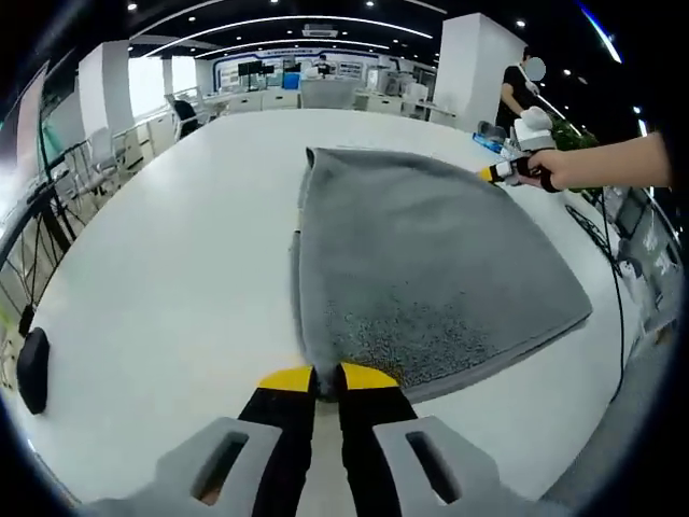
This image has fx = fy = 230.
Estimate the camera's range to the white round worktop at 160,269. 6 inches
Estimate the camera's range to the grey terry-cloth towel at 431,269. 7 inches
Estimate the camera's range to the spot at 355,189. 9 inches
Estimate the camera's range to the spot at 432,379. 4 inches
